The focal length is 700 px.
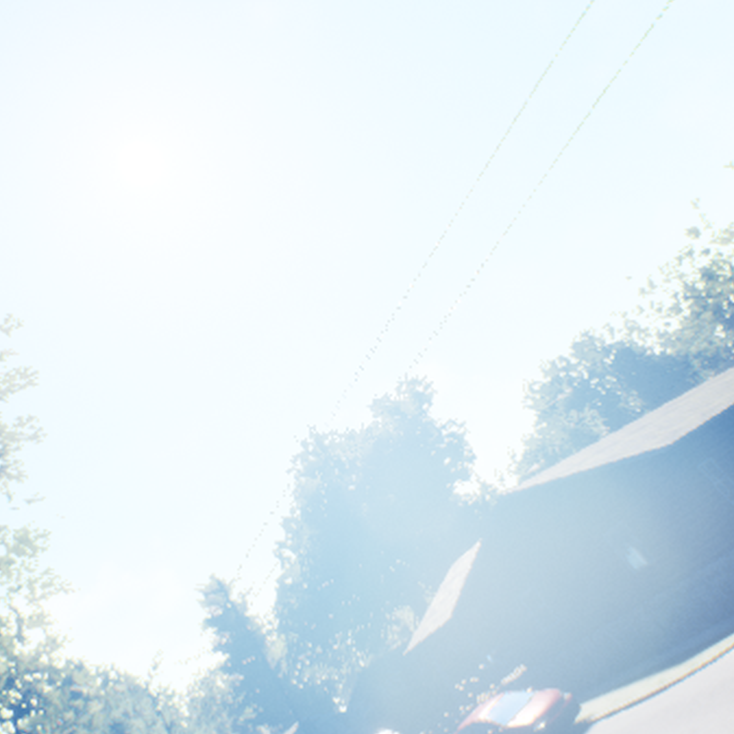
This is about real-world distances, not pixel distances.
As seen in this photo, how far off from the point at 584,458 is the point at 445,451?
51.8 meters

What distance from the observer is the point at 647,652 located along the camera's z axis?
65.2ft

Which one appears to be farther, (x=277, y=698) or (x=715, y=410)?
(x=277, y=698)

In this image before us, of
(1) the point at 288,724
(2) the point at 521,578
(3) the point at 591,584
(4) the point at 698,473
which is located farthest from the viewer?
(1) the point at 288,724

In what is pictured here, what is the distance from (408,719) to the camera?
195ft

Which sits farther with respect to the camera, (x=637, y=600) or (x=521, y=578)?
(x=521, y=578)

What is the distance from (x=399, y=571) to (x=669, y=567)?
55510 millimetres

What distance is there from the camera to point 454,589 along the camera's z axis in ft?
104

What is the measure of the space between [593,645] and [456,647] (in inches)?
2210

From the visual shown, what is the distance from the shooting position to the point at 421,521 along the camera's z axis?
70.2 metres

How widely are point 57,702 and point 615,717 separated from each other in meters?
42.1

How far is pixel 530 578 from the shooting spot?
25929 mm

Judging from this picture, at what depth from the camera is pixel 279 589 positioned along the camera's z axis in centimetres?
7475

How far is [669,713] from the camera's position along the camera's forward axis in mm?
13869

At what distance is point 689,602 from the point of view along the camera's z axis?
18655mm

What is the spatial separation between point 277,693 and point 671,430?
60215mm

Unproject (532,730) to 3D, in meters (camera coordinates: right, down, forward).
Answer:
(4.27, 9.50, 17.62)

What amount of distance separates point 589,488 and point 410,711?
4305 cm

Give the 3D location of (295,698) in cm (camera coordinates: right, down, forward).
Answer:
(-767, 3513, 7109)

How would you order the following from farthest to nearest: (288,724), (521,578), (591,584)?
1. (288,724)
2. (521,578)
3. (591,584)

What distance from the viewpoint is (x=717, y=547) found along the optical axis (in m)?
20.6

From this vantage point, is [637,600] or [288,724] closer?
[637,600]

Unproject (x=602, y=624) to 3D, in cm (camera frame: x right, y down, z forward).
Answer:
(819, 907, 2404)
